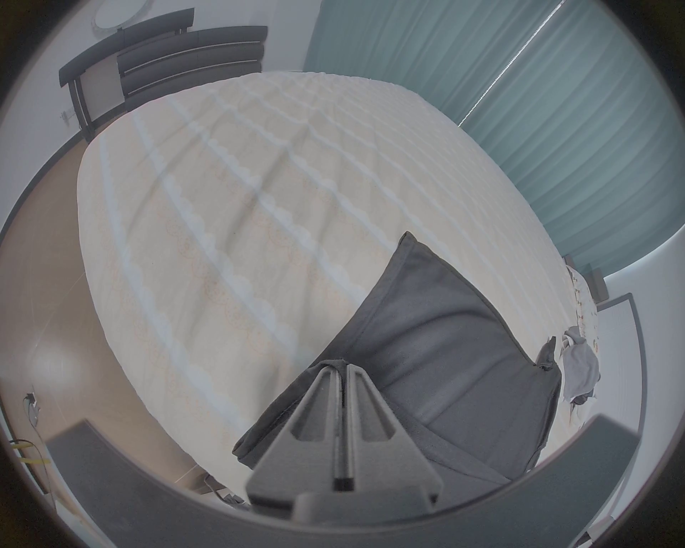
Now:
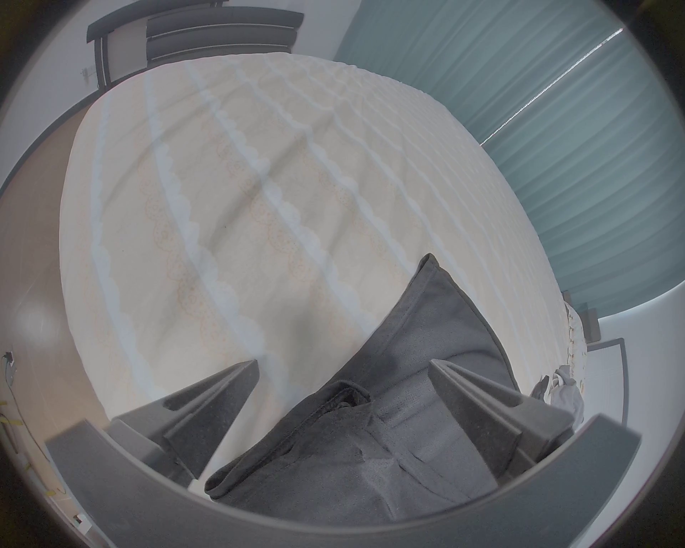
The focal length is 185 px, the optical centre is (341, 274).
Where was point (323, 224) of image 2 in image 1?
[311, 220]
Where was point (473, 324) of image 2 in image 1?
[459, 288]
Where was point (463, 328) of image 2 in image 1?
[449, 292]
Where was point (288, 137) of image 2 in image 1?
[272, 153]
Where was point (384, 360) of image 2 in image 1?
[375, 322]
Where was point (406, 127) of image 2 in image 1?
[377, 123]
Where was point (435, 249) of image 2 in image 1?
[413, 228]
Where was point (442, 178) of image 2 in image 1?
[417, 164]
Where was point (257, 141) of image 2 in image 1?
[247, 161]
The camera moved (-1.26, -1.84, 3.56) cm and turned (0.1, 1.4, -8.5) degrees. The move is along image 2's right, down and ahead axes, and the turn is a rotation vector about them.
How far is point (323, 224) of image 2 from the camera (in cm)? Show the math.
Match in image 1: (311, 220)
Lens distortion: small
With the camera's turn undone = (311, 220) rotated by (-0.1, -1.4, 8.5) degrees = (315, 216)
Shift in x = 315 - 323 = -8 px, too small to triangulate
Depth by eye ~ 16.0 cm
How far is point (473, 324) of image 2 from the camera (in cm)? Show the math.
Match in image 1: (459, 288)
Lens distortion: too large to triangulate
Depth by eye ~ 19.2 cm
